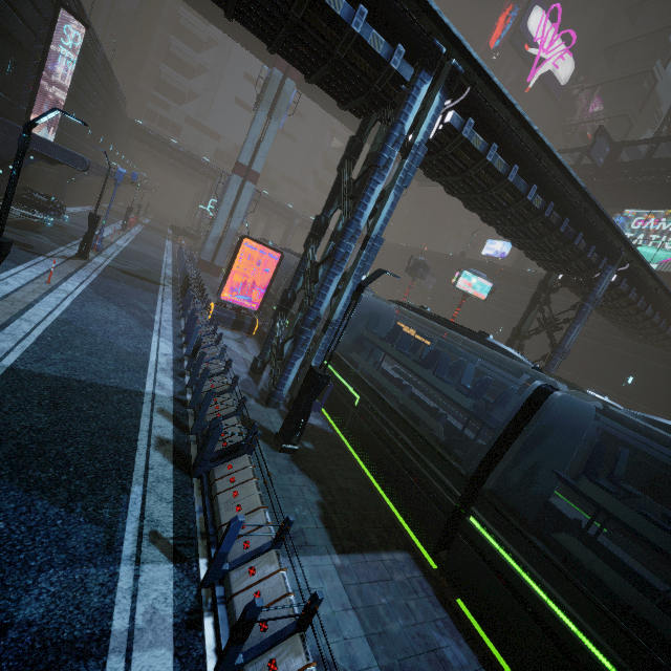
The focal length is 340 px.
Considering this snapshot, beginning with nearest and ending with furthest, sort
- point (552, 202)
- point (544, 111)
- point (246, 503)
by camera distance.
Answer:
point (246, 503), point (552, 202), point (544, 111)

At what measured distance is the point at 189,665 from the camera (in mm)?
4078

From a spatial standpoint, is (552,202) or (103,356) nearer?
(103,356)

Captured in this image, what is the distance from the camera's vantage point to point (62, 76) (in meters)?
20.5

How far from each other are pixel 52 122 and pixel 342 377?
2625 centimetres

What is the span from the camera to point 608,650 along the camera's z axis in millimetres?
4961

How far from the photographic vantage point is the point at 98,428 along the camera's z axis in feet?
23.1

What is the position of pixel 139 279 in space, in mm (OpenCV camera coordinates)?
(-11274, -3234, 19344)

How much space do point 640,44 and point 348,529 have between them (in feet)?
245

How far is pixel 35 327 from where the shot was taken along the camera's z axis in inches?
379

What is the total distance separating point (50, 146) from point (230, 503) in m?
19.8

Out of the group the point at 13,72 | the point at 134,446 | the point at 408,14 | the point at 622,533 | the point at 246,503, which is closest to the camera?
the point at 246,503

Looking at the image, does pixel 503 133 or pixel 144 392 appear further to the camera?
pixel 503 133

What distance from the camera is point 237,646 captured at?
3859mm

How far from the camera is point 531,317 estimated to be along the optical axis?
19.6 meters

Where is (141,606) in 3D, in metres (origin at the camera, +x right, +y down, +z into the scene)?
(-2.56, 3.57, 4.42)

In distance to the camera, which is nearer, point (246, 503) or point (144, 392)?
point (246, 503)

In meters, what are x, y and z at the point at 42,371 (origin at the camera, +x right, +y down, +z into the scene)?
(-6.95, 0.86, 7.96)

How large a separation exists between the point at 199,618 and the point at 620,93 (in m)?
71.9

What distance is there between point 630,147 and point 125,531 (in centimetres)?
4637

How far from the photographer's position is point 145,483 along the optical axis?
6270 mm

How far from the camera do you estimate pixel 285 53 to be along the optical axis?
386 inches

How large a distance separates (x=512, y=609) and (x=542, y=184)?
44.3 ft
